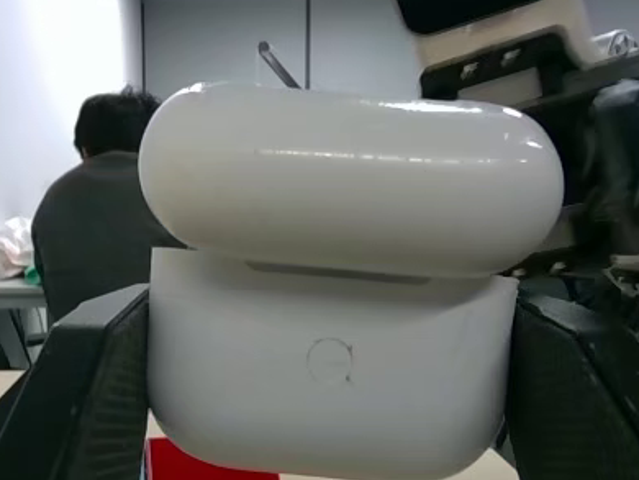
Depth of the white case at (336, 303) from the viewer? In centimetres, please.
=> 8.6 centimetres
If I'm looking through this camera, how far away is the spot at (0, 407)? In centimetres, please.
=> 6.5 centimetres
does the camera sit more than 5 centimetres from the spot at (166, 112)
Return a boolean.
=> true
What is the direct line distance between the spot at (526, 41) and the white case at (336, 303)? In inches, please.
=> 4.7 inches
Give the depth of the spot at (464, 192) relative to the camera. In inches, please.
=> 3.0 inches
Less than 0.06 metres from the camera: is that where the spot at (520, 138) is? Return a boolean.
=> false
